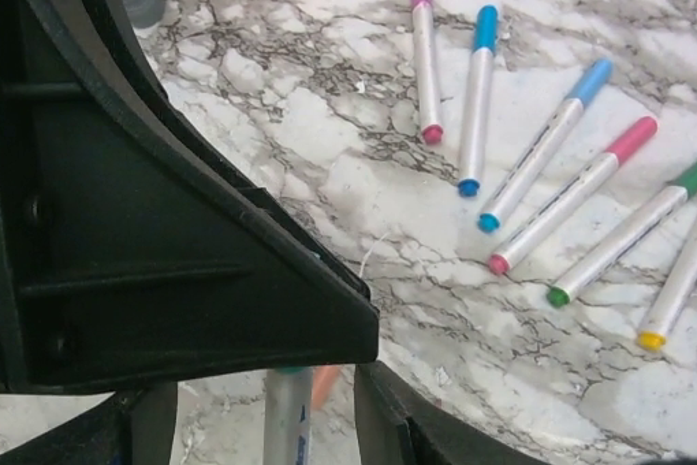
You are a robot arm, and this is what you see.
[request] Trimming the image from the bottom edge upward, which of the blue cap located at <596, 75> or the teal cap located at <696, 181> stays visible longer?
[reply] the blue cap
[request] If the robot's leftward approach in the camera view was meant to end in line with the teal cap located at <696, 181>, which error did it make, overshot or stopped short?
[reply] overshot
